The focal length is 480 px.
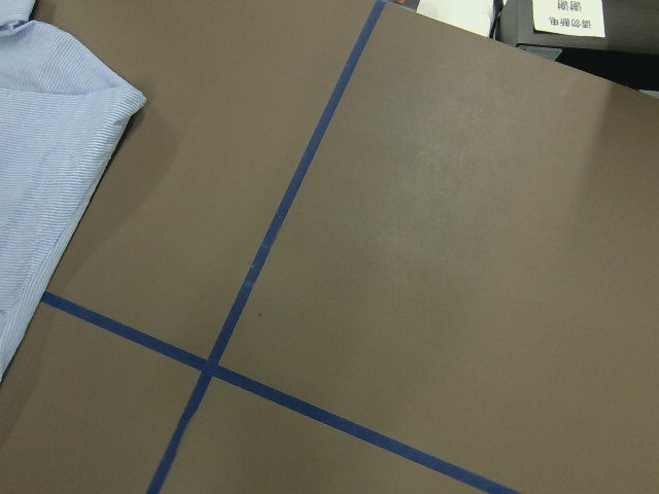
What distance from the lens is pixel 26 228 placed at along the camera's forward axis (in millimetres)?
425

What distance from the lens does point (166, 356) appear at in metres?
0.407

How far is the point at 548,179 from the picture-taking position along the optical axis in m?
0.450

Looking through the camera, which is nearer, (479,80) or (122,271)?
(122,271)

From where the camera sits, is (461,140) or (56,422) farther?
(461,140)

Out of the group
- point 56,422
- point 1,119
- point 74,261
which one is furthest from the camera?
point 1,119

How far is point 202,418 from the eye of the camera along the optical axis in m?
0.396

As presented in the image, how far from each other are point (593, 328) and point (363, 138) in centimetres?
26.9

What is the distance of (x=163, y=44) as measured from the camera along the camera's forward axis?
18.83 inches

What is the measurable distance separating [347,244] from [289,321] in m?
0.086

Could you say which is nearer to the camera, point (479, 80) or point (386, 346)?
point (386, 346)

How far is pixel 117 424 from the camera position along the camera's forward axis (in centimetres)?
39.3

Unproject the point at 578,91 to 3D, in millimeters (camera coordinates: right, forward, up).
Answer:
(246, 472, 154)

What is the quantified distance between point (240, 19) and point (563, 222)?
376 mm

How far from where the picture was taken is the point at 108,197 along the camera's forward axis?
441 mm

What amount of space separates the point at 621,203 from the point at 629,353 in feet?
0.453

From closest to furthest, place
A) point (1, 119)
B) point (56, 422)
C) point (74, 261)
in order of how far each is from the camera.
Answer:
1. point (56, 422)
2. point (74, 261)
3. point (1, 119)

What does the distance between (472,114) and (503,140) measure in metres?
0.039

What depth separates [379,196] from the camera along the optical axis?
1.455 ft

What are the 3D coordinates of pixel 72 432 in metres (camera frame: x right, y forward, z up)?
(-0.213, 0.391, -0.155)

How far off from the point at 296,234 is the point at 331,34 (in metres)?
0.212

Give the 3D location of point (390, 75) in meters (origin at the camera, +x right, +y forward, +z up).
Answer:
(0.060, 0.473, 0.169)

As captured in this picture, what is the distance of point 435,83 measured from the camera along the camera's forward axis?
0.472 metres
